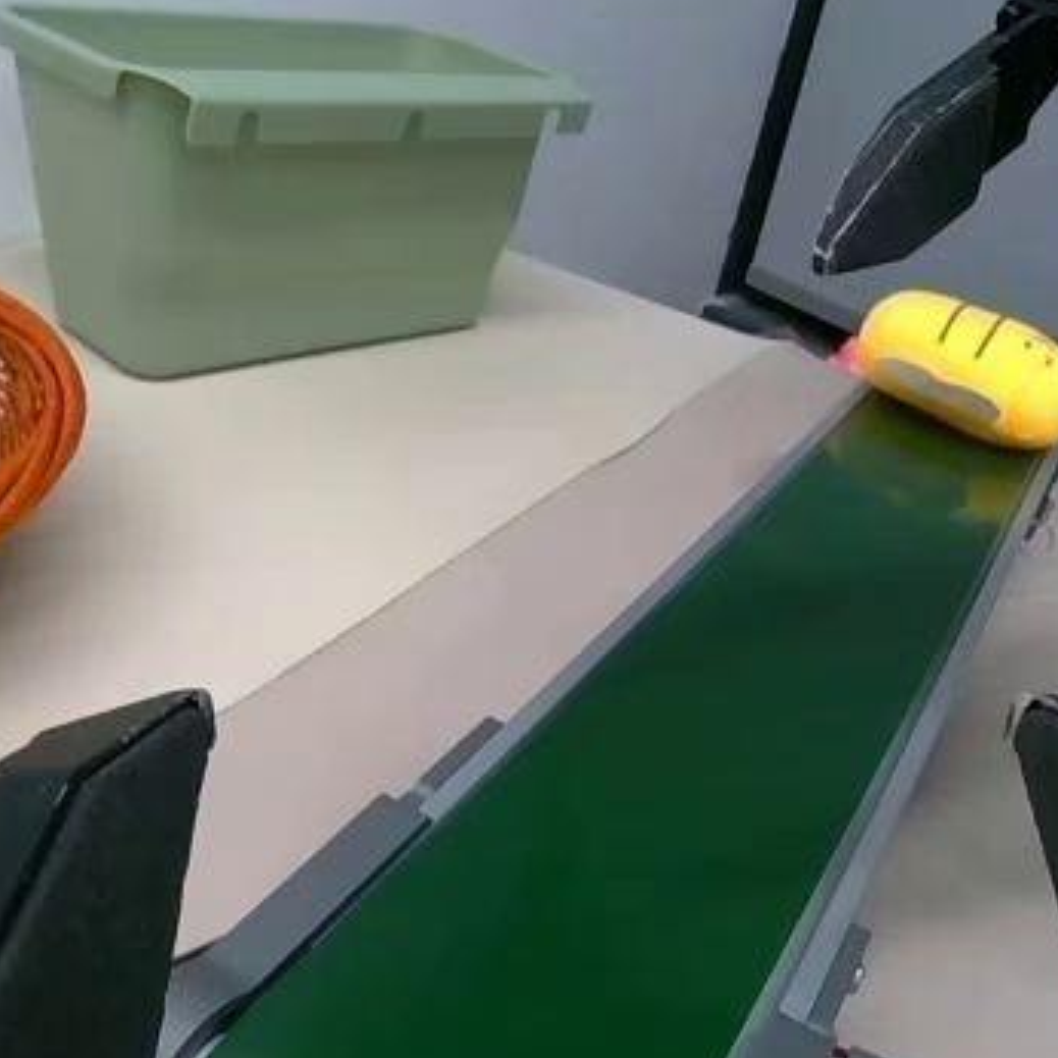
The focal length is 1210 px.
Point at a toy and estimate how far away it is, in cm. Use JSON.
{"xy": [976, 368], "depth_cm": 48.4}
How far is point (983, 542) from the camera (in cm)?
41.6
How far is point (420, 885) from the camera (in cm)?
23.5
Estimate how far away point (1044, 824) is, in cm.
9.8
